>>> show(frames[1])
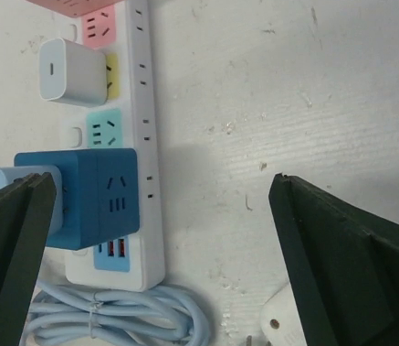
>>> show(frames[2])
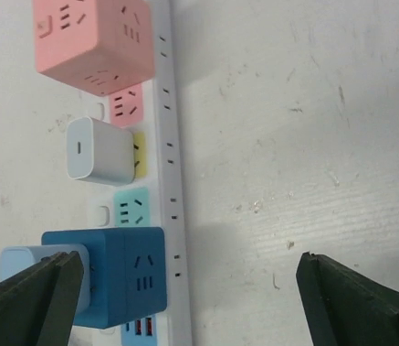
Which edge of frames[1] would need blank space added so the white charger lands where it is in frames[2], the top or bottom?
Top
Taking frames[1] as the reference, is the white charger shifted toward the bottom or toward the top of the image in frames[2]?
Toward the bottom
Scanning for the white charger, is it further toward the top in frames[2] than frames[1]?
No
